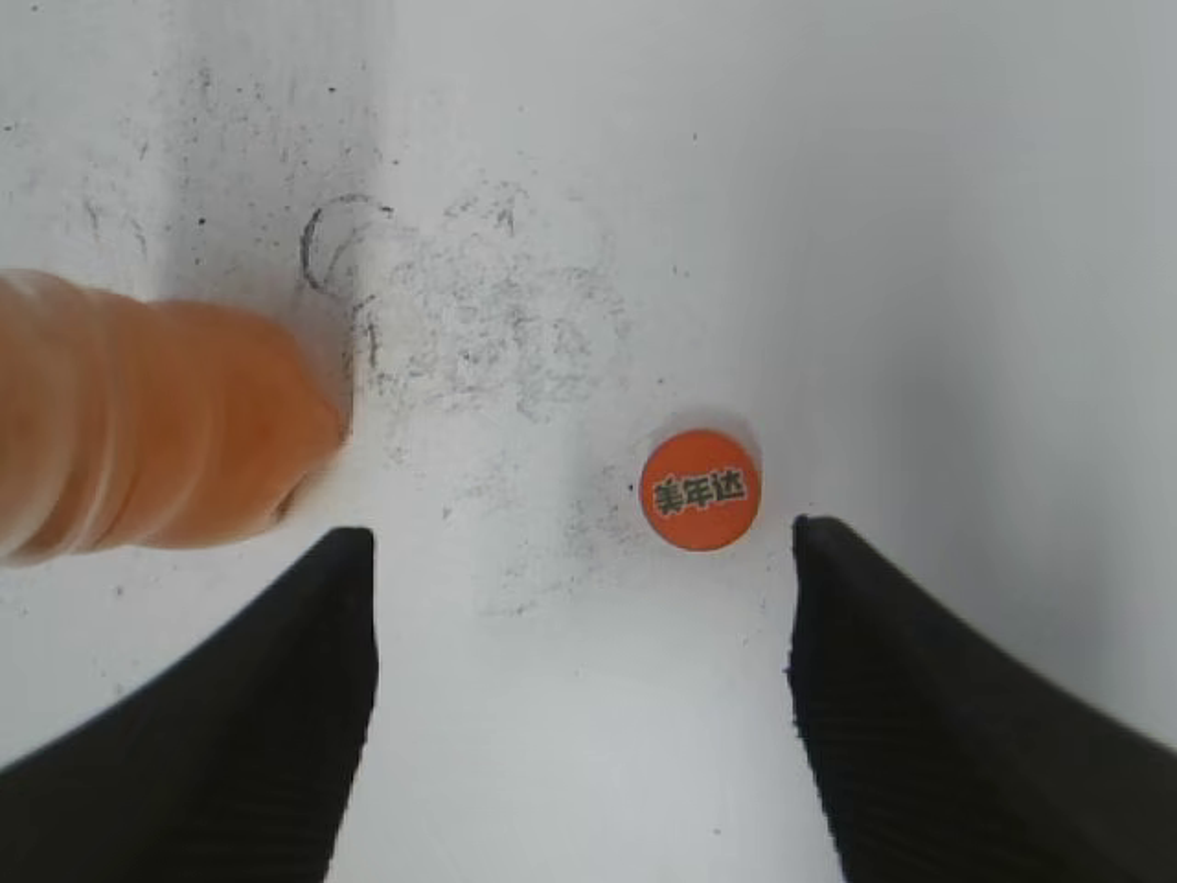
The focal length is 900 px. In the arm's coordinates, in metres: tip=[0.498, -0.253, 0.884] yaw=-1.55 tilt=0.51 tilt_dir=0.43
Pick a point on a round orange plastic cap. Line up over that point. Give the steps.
Round orange plastic cap: pixel (701, 479)
Where the gripper would land: (663, 527)
Gap right in the picture ≈ 0.009 m
Gap up in the picture ≈ 0.011 m
Picture right, in the arm's axes = (cos(yaw), sin(yaw)) = (cos(-1.55), sin(-1.55)) = (0.021, -1.000)
Picture up, in the arm's axes = (-sin(yaw), cos(yaw)) = (1.000, 0.021)
Move = gap right * picture right + gap up * picture up = 0.009 * (0.021, -1.000) + 0.011 * (1.000, 0.021) = (0.011, -0.009) m
Target = tip + move = (0.498, -0.253) + (0.011, -0.009) = (0.509, -0.262) m
Distance to move = sqrt(0.011^2 + (-0.009)^2) = 0.014 m
Lined up before the move (within 0.02 m)? 0.014 < 0.02, so yes
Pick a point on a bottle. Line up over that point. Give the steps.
Bottle: pixel (166, 424)
Where the gripper would land: (663, 527)
Gap right in the picture ≈ -0.088 m
Gap up in the picture ≈ 0.024 m
Picture right, in the arm's axes = (cos(yaw), sin(yaw)) = (cos(-1.55), sin(-1.55)) = (0.021, -1.000)
Picture up, in the arm's axes = (-sin(yaw), cos(yaw)) = (1.000, 0.021)
Move = gap right * picture right + gap up * picture up = -0.088 * (0.021, -1.000) + 0.024 * (1.000, 0.021) = (0.022, 0.089) m
Target = tip + move = (0.498, -0.253) + (0.022, 0.089) = (0.520, -0.164) m
Distance to move = sqrt(0.022^2 + 0.089^2) = 0.092 m
Lined up before the move (within 0.02 m)? 0.092 >= 0.02, so no
